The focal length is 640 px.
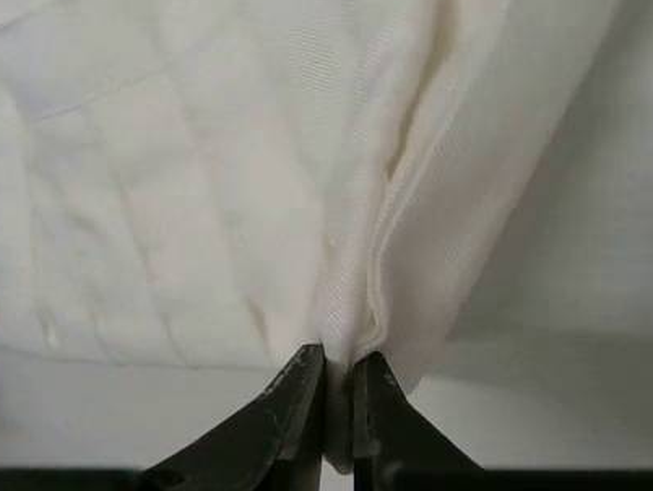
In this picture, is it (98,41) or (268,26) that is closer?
(268,26)

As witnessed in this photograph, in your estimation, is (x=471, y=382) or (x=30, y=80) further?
(x=30, y=80)

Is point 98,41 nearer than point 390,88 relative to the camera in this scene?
No

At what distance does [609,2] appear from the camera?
15.6cm

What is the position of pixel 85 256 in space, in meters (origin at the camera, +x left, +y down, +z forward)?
(0.105, 0.005, 0.285)

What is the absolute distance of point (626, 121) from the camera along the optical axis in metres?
0.172

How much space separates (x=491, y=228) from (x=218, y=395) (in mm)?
165

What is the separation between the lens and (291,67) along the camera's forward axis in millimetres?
201

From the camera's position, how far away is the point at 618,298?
18.6cm

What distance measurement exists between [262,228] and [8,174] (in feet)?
0.468

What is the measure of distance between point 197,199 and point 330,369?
4.74 inches

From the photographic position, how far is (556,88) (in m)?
0.163

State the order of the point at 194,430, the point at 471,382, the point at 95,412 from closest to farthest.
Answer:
the point at 471,382 < the point at 194,430 < the point at 95,412

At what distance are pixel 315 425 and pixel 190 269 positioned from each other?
0.503 ft

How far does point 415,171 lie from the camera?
16.5cm

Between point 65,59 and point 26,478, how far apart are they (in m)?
0.252

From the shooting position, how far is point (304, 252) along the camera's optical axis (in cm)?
21.8

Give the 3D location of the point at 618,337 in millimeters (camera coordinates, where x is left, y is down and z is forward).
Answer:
(-90, 28, 189)

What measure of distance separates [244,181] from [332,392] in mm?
109

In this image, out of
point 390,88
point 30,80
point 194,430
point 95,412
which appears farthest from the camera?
point 95,412

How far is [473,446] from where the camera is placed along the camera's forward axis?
0.228 metres

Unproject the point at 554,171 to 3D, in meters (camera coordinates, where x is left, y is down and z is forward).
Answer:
(-0.067, -0.022, 0.185)

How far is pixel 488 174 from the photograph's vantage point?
168 mm
